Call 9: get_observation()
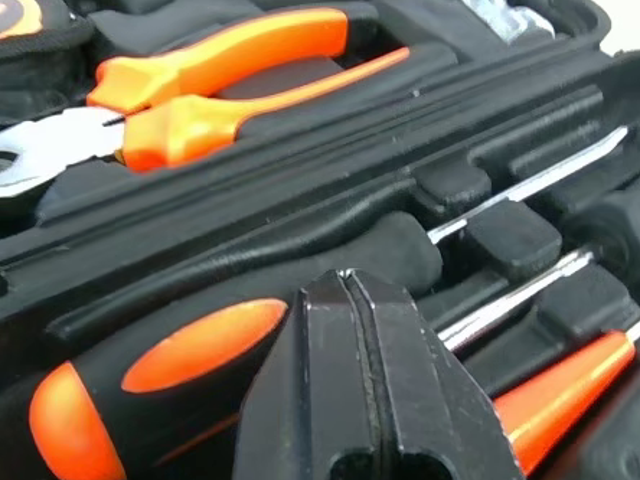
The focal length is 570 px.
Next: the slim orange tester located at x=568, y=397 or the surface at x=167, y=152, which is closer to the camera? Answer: The slim orange tester located at x=568, y=397
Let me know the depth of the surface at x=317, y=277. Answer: 10.8 cm
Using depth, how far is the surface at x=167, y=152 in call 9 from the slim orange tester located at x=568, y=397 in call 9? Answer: 9.3 cm
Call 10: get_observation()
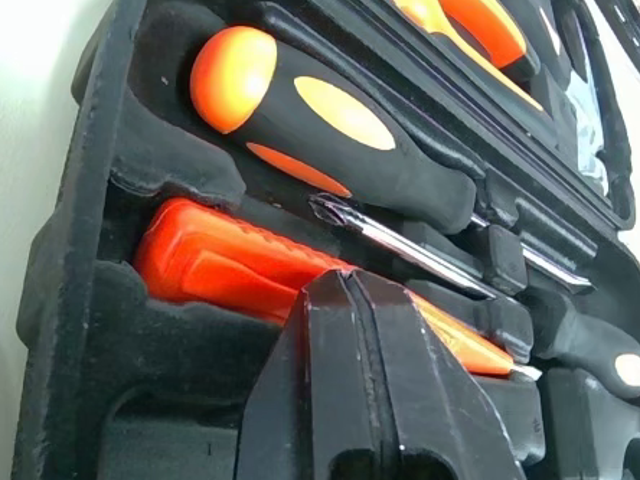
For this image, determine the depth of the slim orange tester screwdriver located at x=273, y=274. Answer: 10.4 cm
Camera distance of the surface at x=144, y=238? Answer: 9.7 cm
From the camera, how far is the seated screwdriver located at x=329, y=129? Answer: 11.7 cm
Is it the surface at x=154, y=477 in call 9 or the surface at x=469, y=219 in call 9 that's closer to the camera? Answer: The surface at x=154, y=477 in call 9
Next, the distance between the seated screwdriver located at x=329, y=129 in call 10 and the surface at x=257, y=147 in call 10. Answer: 1.5 cm
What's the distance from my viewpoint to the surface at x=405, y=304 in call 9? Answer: 8.8 cm
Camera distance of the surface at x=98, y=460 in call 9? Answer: 8.6 cm
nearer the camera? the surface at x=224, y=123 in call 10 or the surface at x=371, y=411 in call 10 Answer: The surface at x=371, y=411 in call 10
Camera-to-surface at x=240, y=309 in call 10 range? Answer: 10.0 cm
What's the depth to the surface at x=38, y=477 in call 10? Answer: 6.5 cm
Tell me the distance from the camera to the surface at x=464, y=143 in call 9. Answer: 14.8 cm
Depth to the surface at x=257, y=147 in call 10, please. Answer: 11.5 cm
